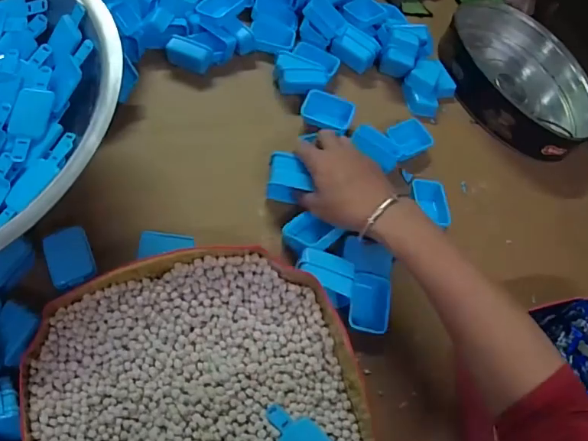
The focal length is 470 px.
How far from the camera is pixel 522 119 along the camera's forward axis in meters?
0.604

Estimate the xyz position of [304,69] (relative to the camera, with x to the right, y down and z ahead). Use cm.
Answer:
(2.0, -18.6, 55.9)

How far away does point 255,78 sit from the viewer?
0.582 m

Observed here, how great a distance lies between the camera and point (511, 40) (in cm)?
73.0

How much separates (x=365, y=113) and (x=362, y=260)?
21.5cm

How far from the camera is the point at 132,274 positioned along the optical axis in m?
0.403

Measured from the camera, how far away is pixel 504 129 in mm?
620

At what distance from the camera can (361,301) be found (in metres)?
0.450

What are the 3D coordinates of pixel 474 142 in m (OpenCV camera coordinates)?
(0.257, -0.119, 0.631)

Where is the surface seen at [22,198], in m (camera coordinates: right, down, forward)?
(-0.240, -0.030, 0.375)

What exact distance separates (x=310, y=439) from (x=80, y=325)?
231 millimetres

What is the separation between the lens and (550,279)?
551 millimetres

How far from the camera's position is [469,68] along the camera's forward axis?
0.614m

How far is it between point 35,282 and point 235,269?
19.5 centimetres

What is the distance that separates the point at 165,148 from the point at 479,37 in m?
0.563

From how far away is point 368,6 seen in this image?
0.640m

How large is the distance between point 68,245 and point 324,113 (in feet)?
1.048
